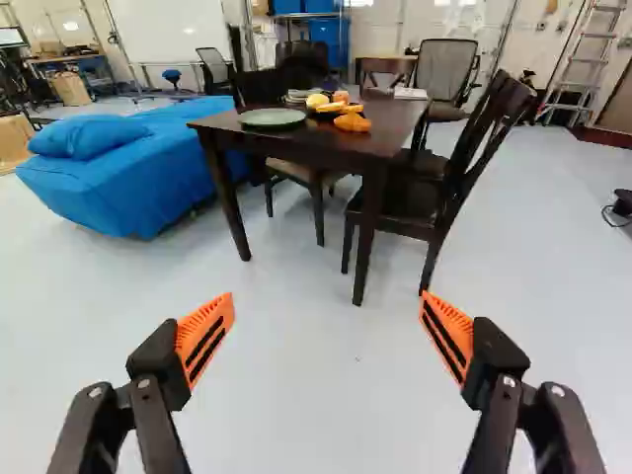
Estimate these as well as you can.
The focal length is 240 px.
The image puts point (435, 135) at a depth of 319.5 centimetres.
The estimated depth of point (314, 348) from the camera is 96.5 centimetres.
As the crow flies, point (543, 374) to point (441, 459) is 54.3 centimetres.
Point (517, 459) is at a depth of 68.4 centimetres.
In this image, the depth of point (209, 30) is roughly 363.2 centimetres.
